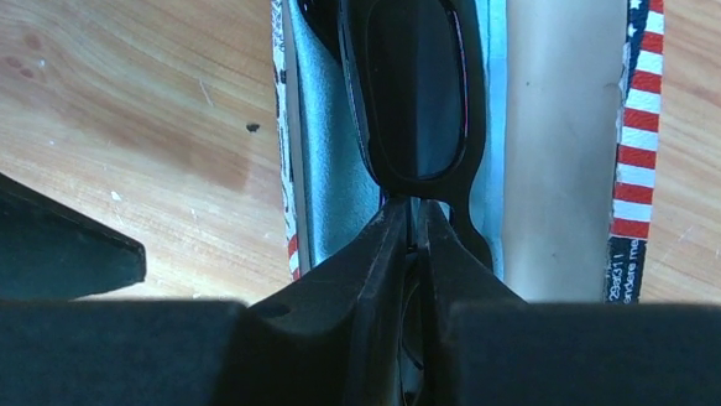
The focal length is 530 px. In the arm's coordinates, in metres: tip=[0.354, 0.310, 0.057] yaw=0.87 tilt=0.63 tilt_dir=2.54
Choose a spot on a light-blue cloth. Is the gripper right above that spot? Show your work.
Light-blue cloth: at (340, 190)
Going straight down, the gripper lands at: (422, 177)
Error right in the picture ≈ -0.018 m
Error up in the picture ≈ 0.008 m, ignoring height (the point only appears below the landing spot because of the viewpoint)
Picture right, in the arm's axes = (cos(yaw), sin(yaw)) = (cos(0.87), sin(0.87)) = (0.645, 0.764)
Picture up, in the arm's axes = (-sin(yaw), cos(yaw)) = (-0.764, 0.645)
Move = error right * picture right + error up * picture up = -0.018 * (0.645, 0.764) + 0.008 * (-0.764, 0.645) = (-0.018, -0.009) m
New position = tip + move = (0.354, 0.310) + (-0.018, -0.009) = (0.336, 0.301) m
Distance to move = sqrt((-0.018)^2 + (-0.009)^2) = 0.02012 m
Lined up (within 0.02 m)? 0.02012 >= 0.02, so no
